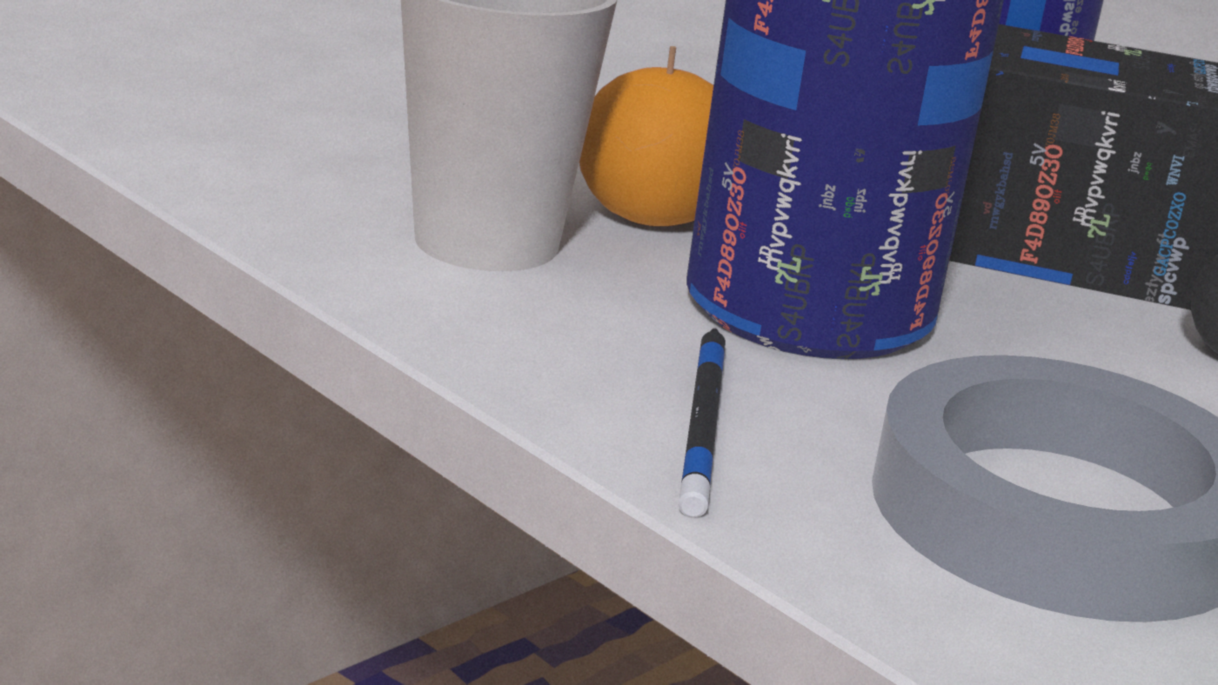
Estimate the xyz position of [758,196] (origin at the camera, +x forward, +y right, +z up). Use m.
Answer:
(0.563, 0.048, 0.047)

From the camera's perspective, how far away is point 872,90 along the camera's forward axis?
538mm

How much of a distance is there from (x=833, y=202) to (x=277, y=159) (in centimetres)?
24.8

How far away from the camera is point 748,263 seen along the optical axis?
0.573 metres

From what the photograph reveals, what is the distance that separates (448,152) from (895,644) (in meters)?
0.248

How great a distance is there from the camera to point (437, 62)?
0.584 m

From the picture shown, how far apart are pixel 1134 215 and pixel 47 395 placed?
732mm

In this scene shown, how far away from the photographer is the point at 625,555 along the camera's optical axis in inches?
19.19

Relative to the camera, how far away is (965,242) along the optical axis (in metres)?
0.670

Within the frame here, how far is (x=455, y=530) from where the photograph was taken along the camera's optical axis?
57.21 inches

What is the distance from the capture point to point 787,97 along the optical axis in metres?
0.546

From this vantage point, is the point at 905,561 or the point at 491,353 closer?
the point at 905,561

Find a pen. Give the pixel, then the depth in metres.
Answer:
[702, 426], 0.513 metres

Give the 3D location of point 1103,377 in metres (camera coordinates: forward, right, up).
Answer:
(0.536, 0.150, -0.011)

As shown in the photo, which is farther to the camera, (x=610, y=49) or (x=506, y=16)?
(x=610, y=49)

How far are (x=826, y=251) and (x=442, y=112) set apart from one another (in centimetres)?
13.8

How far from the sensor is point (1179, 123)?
632 millimetres

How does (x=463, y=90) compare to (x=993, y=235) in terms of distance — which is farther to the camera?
(x=993, y=235)
